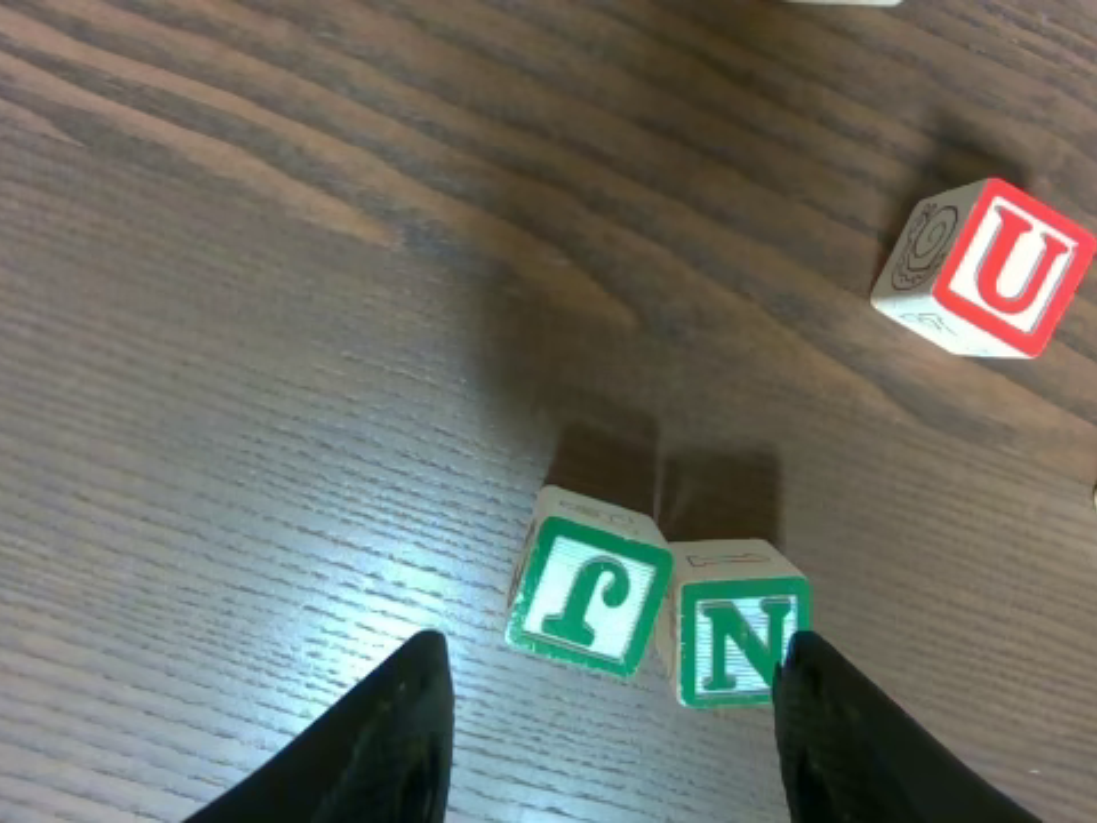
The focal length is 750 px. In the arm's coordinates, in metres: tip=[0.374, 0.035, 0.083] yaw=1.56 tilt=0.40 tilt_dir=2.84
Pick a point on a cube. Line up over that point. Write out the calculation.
Cube: at (590, 581)
Going straight down, the gripper lands at: (567, 552)
Offset right in the image: about 0.005 m
Offset up in the image: about -0.007 m
Image right, in the arm's axes = (cos(yaw), sin(yaw)) = (cos(1.56), sin(1.56)) = (0.011, 1.000)
Image up, in the arm's axes = (-sin(yaw), cos(yaw)) = (-1.000, 0.011)
Move = offset right * image right + offset up * image up = 0.005 * (0.011, 1.000) + (-0.007) * (-1.000, 0.011) = (0.007, 0.005) m
Goal = tip + move = (0.374, 0.035) + (0.007, 0.005) = (0.381, 0.040) m
Length of the move = sqrt(0.007^2 + 0.005^2) = 0.009 m
Lined up before moving (within 0.02 m)? 0.009 < 0.02, so yes
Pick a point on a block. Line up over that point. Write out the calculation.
Block: at (993, 259)
Going straight down, the gripper lands at: (567, 552)
Offset right in the image: about 0.092 m
Offset up in the image: about 0.063 m
Image right, in the arm's axes = (cos(yaw), sin(yaw)) = (cos(1.56), sin(1.56)) = (0.011, 1.000)
Image up, in the arm's axes = (-sin(yaw), cos(yaw)) = (-1.000, 0.011)
Move = offset right * image right + offset up * image up = 0.092 * (0.011, 1.000) + 0.063 * (-1.000, 0.011) = (-0.062, 0.093) m
Goal = tip + move = (0.374, 0.035) + (-0.062, 0.093) = (0.312, 0.128) m
Length of the move = sqrt((-0.062)^2 + 0.093^2) = 0.112 m
Lined up before moving (within 0.02 m)? 0.112 >= 0.02, so no
